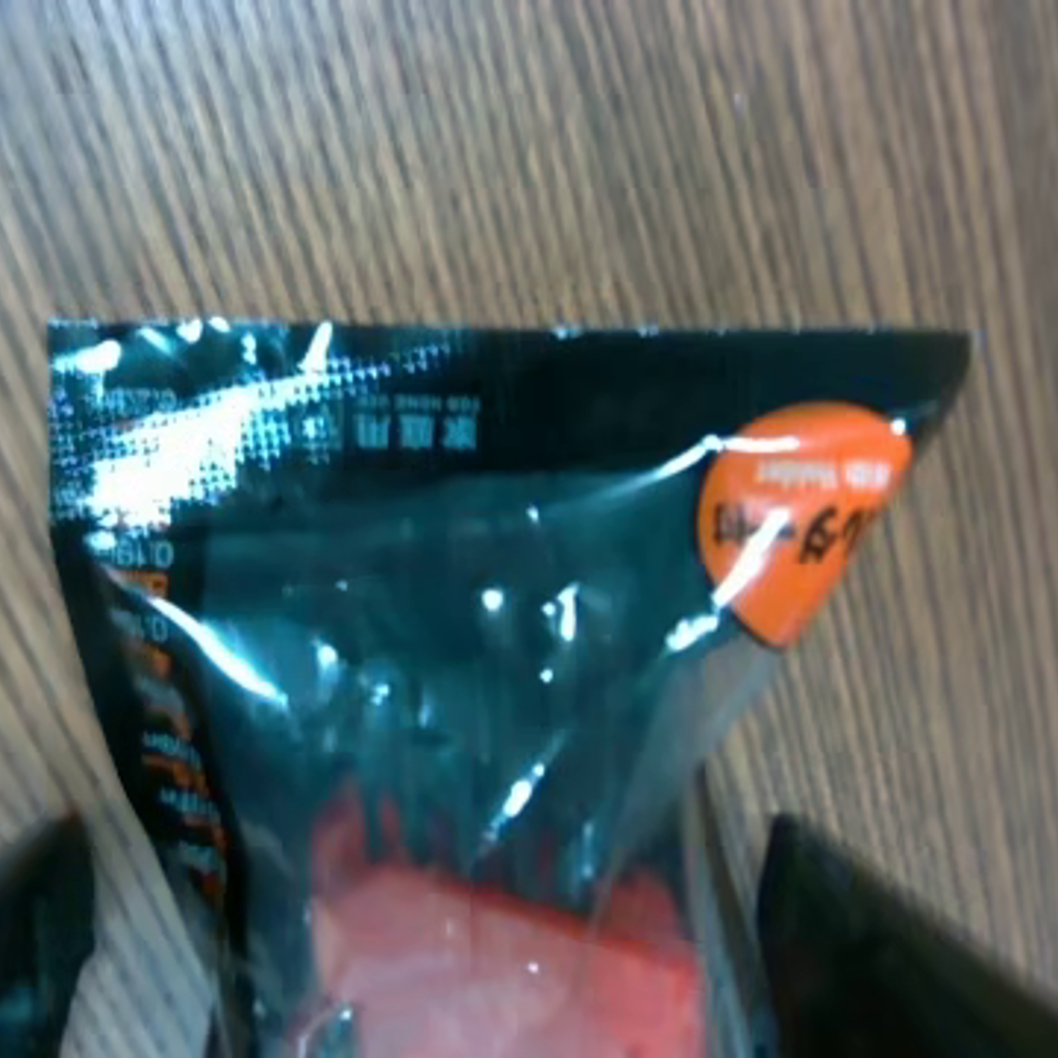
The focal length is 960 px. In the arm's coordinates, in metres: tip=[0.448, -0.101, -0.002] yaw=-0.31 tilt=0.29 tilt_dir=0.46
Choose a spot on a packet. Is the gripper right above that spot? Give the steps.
Packet: at (454, 553)
Where the gripper would land: (415, 868)
Gap right in the image ≈ 0.001 m
Gap up in the image ≈ 0.035 m
Image right, in the arm's axes = (cos(yaw), sin(yaw)) = (cos(-0.31), sin(-0.31)) = (0.952, -0.305)
Image up, in the arm's axes = (-sin(yaw), cos(yaw)) = (0.305, 0.952)
Move = gap right × image right + gap up × image up = 0.001 × (0.952, -0.305) + 0.035 × (0.305, 0.952) = (0.012, 0.033) m
Goal = tip + move = (0.448, -0.101) + (0.012, 0.033) = (0.460, -0.068) m
Distance to move = √(0.012² + 0.033²) = 0.035 m
Lined up (within 0.02 m)? 0.035 ≥ 0.02, so no
